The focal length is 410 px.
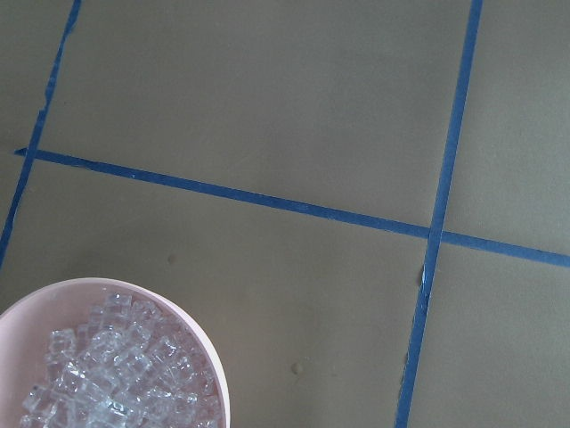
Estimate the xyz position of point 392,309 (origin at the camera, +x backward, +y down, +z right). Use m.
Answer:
(-0.366, 0.086, 0.095)

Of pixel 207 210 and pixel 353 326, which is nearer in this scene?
pixel 353 326

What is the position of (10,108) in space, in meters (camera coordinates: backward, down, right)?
(-0.430, -0.109, -0.289)

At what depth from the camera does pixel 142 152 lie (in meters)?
0.409

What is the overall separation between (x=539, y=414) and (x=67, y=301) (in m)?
0.400

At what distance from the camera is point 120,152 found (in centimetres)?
41.1

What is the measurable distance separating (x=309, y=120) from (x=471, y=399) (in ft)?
0.940

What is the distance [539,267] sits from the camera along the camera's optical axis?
36.0cm

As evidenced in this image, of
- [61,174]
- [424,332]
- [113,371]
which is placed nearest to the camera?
[113,371]

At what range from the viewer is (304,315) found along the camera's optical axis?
1.224 ft

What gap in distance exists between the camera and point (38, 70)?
1.419 feet

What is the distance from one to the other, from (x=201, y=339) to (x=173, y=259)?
12.1 centimetres

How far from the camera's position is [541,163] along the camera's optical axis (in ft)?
1.218

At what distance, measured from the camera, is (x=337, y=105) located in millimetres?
396

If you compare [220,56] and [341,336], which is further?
[220,56]

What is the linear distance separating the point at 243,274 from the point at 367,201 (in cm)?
13.3

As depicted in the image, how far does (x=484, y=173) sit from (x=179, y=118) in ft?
0.965

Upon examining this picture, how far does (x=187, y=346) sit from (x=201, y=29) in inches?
12.11

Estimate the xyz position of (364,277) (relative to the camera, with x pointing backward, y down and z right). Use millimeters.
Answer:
(-372, 59, 71)

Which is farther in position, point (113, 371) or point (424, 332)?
point (424, 332)

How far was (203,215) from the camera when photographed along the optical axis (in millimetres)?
394

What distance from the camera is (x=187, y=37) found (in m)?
0.421

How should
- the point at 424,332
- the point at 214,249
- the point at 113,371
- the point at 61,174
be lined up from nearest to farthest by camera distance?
the point at 113,371, the point at 424,332, the point at 214,249, the point at 61,174
